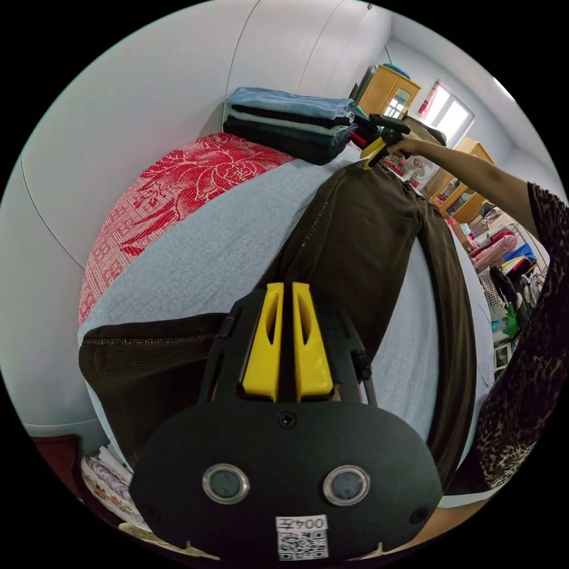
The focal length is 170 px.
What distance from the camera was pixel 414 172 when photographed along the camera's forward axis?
1.524 metres

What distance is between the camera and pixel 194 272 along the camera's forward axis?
0.170 m

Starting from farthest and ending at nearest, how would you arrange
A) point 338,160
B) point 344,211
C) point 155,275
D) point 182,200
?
1. point 338,160
2. point 344,211
3. point 182,200
4. point 155,275

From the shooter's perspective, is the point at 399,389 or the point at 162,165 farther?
the point at 162,165

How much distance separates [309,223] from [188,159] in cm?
32.1

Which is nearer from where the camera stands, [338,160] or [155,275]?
[155,275]

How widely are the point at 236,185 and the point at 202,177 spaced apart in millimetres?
72

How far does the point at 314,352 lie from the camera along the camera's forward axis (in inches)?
2.91

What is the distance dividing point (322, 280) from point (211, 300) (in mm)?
133

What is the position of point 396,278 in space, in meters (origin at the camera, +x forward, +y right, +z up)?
(0.242, 0.181, 0.018)

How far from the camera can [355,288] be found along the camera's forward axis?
215mm

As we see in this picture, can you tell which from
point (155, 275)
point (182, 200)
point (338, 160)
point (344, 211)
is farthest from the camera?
point (338, 160)

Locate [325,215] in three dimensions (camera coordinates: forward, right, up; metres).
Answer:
(0.261, 0.065, 0.125)

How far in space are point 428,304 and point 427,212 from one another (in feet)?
1.593

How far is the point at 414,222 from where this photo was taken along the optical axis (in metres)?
0.352

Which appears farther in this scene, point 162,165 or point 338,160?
point 338,160

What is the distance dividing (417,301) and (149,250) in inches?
16.90

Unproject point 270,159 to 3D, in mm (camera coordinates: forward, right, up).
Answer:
(332, -39, 315)

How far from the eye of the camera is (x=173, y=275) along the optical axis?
0.161 m

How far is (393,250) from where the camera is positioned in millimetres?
280

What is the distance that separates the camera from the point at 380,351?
18.8 cm

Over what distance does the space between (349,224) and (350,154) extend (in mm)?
531

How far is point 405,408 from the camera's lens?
161mm
